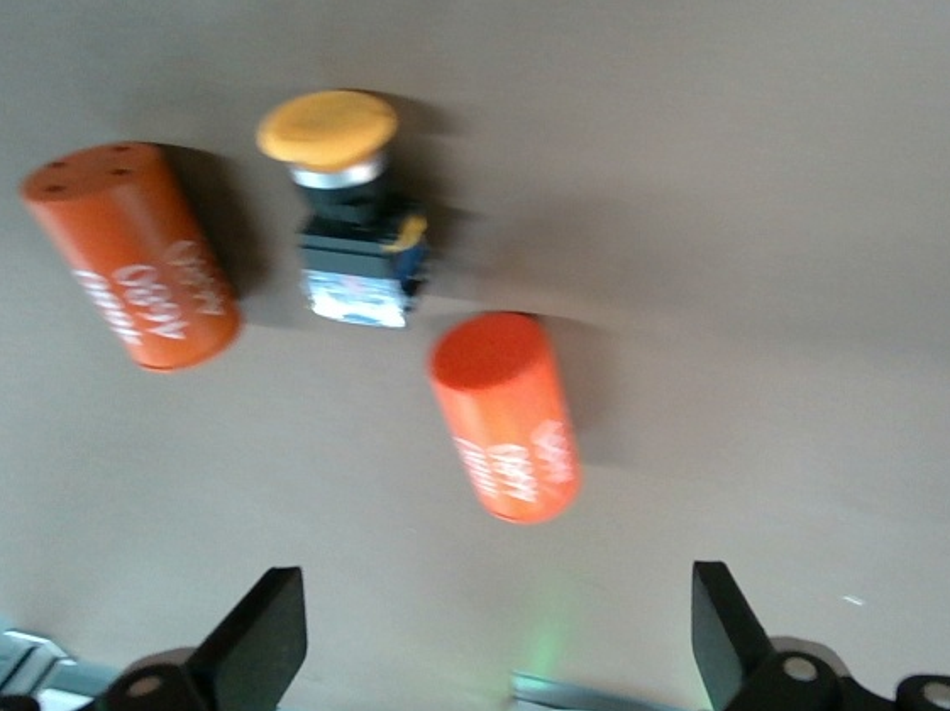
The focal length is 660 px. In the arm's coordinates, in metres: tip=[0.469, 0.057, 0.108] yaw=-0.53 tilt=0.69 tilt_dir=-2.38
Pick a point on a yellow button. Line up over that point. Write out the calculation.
Yellow button: pixel (325, 132)
Going straight down, the gripper lands at: (581, 289)
Error right in the picture: about -0.076 m
Error up in the picture: about 0.068 m
Picture right, in the arm's axes = (cos(yaw), sin(yaw)) = (cos(-0.53), sin(-0.53)) = (0.863, -0.506)
Picture up, in the arm's axes = (-sin(yaw), cos(yaw)) = (0.506, 0.863)
Move = error right * picture right + error up * picture up = -0.076 * (0.863, -0.506) + 0.068 * (0.506, 0.863) = (-0.031, 0.097) m
New position = tip + move = (0.469, 0.057) + (-0.031, 0.097) = (0.438, 0.154) m
Distance to move = sqrt((-0.031)^2 + 0.097^2) = 0.102 m
Lined up before the move (within 0.02 m)? 0.102 >= 0.02, so no
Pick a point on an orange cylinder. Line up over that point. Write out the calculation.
Orange cylinder: pixel (107, 203)
Going straight down, the gripper lands at: (581, 289)
Error right in the picture: about -0.159 m
Error up in the picture: about 0.041 m
Picture right, in the arm's axes = (cos(yaw), sin(yaw)) = (cos(-0.53), sin(-0.53)) = (0.863, -0.506)
Picture up, in the arm's axes = (-sin(yaw), cos(yaw)) = (0.506, 0.863)
Move = error right * picture right + error up * picture up = -0.159 * (0.863, -0.506) + 0.041 * (0.506, 0.863) = (-0.116, 0.116) m
New position = tip + move = (0.469, 0.057) + (-0.116, 0.116) = (0.353, 0.173) m
Distance to move = sqrt((-0.116)^2 + 0.116^2) = 0.164 m
Lined up before the move (within 0.02 m)? 0.164 >= 0.02, so no
